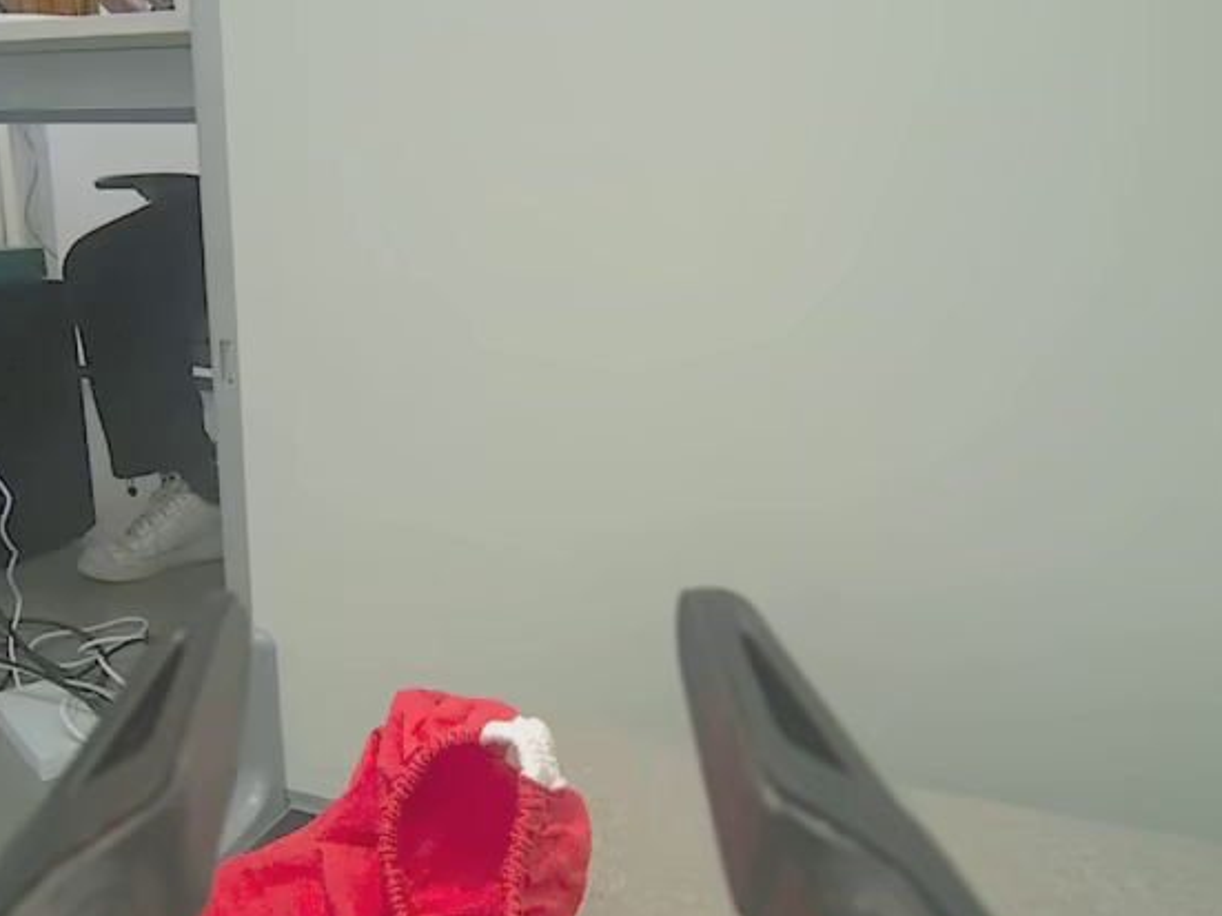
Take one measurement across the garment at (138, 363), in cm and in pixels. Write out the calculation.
Real size: about 41.2 cm
Edge pixels: (129, 212), (146, 474)
Size in the image = sqrt((146 - 129)^2 + (474 - 212)^2) = 263 px
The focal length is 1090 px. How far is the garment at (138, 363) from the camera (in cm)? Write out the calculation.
Depth = focal length * real size / size in the image = 1090 * 41.2 / 263 = 170.8 cm
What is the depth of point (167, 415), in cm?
174.6
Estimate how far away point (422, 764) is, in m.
0.299
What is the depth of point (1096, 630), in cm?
73.0
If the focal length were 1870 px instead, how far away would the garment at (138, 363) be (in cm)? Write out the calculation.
Depth = focal length * real size / size in the image = 1870 * 41.2 / 263 = 292.9 cm
